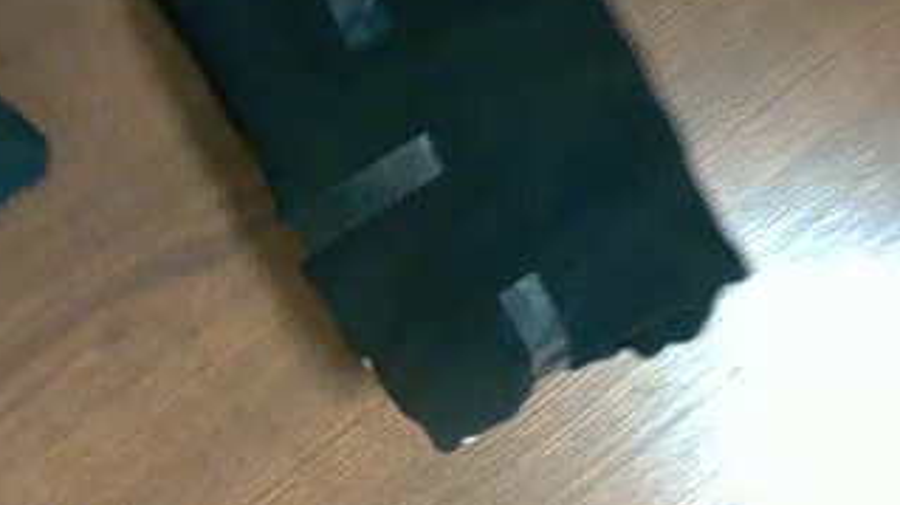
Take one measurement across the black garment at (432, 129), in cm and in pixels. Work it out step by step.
Physical size: about 11.5 cm
Edges: (279, 208), (621, 34)
Apparent size = sqrt((621 - 279)^2 + (208 - 34)^2) = 384 px
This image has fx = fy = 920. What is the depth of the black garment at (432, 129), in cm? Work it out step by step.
Distance from the camera = focal length * physical size / apparent size = 920 * 11.5 / 384 = 27.6 cm
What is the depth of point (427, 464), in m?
0.331
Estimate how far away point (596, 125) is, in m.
0.274
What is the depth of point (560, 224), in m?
0.273
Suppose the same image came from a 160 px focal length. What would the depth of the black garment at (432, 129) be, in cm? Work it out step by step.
Distance from the camera = focal length * physical size / apparent size = 160 * 11.5 / 384 = 4.8 cm
